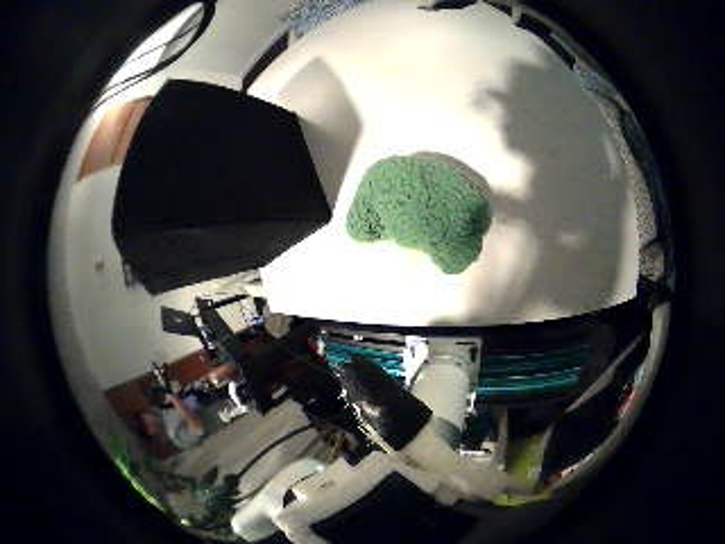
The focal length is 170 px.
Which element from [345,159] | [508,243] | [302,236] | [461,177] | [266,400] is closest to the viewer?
[461,177]

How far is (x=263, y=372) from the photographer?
2.287 feet

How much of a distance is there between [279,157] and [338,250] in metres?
0.17

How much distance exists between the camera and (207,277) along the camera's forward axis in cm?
26.3

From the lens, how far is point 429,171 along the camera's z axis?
0.408ft

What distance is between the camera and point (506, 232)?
0.15 metres

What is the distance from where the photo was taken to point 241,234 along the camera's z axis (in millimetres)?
175

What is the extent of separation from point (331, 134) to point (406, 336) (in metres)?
0.38

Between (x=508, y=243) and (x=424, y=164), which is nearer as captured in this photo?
(x=424, y=164)

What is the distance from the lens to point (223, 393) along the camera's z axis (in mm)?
746

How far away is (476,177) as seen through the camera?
0.522ft

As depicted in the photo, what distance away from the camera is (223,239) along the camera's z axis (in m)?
0.16

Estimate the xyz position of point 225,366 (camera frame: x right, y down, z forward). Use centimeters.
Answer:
(-61.8, 45.2, 59.0)

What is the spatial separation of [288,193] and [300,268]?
170 mm

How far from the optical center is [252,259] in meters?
0.30

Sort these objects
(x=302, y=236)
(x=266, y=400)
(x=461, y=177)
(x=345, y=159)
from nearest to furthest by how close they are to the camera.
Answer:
(x=461, y=177) < (x=345, y=159) < (x=302, y=236) < (x=266, y=400)

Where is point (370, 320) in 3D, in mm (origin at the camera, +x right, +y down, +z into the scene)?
(19, 88, 281)

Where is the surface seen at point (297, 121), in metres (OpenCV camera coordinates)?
(-0.124, -0.300, 0.266)

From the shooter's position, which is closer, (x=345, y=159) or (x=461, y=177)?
(x=461, y=177)

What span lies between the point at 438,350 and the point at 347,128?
1.307ft

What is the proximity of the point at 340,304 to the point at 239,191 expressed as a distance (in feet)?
0.78

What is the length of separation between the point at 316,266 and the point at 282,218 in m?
0.14
